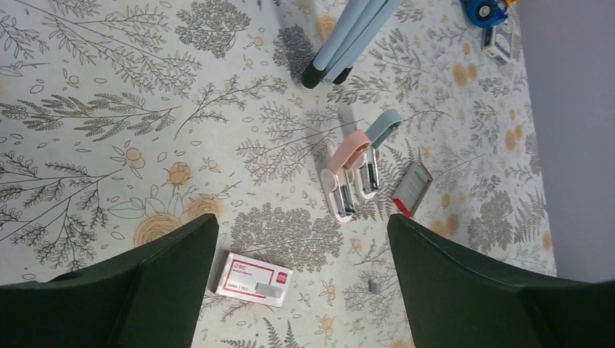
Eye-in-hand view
- how much to nudge the hand left or right for the pink stapler
(in inches) Tell me briefly.
- Roughly 1.2 in to the right.
- How far off are the gripper fingertips from the red-and-white box at [254, 280]? (in inches) Answer in a sentence.
- The fingertips are 6.3 in from the red-and-white box at [254, 280].
- Estimate how much forward motion is left before the fingertips come level with the pink stapler. (in inches) Tell me briefly.
- 5.1 in ahead.
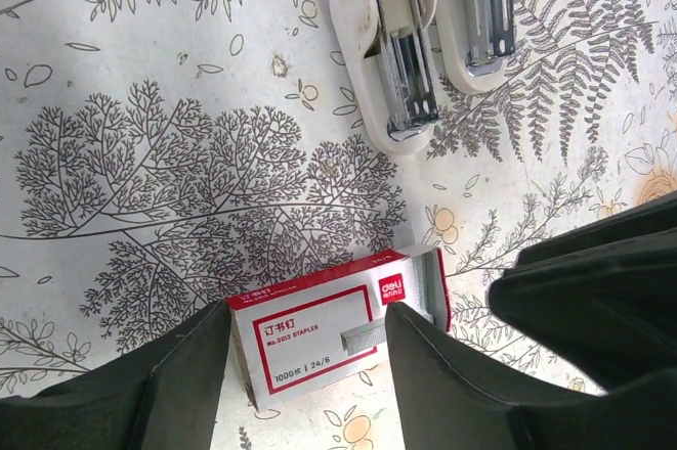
- how much to nudge the hand left or right for the stapler at [483, 58]
(in inches) Tell me briefly.
- Roughly 2.7 in to the right.
- Estimate how much forward motion is left before the fingertips come level with the stapler at [483, 58]. (in inches) Tell me briefly.
- 3.4 in ahead.
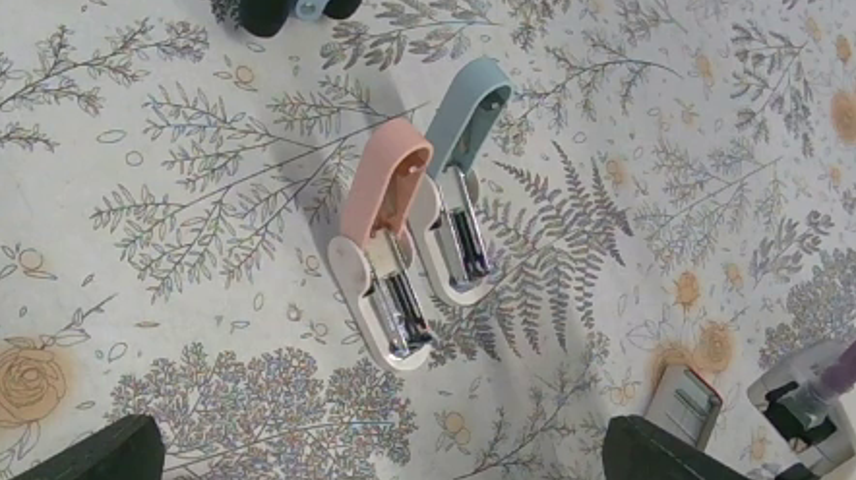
- how much to nudge the hand left or right for the pink stapler
(in inches) Tell me briefly.
- Roughly 0.4 in to the left.
- Estimate how much forward motion is left before the fingertips come level with the pink stapler. (in inches) Tell me briefly.
- 6.2 in ahead.
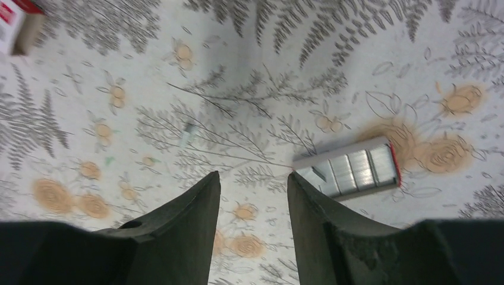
- how much to nudge the hand left or right for the tiny silvery staple strip at [354, 171]
(in inches) Tell me briefly.
- Roughly 2.8 in to the right.
- Estimate how much forward motion is left before the fingertips come level with the tiny silvery staple strip at [354, 171]. (in inches) Tell me briefly.
- 0.8 in ahead.
